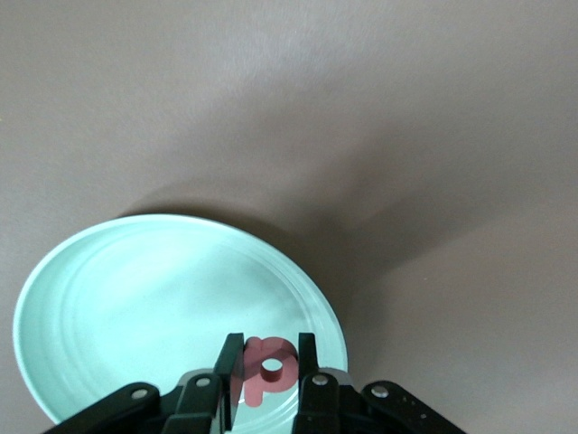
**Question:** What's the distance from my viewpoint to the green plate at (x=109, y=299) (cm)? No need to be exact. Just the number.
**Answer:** 22

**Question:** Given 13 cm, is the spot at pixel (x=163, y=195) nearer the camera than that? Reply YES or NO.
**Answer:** NO

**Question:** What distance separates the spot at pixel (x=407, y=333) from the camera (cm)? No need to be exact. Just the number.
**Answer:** 22

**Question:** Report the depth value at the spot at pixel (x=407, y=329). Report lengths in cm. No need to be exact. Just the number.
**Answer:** 22

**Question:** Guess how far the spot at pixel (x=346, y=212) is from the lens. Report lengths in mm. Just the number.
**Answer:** 198

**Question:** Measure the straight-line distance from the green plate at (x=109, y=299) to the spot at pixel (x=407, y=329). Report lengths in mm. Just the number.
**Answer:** 188

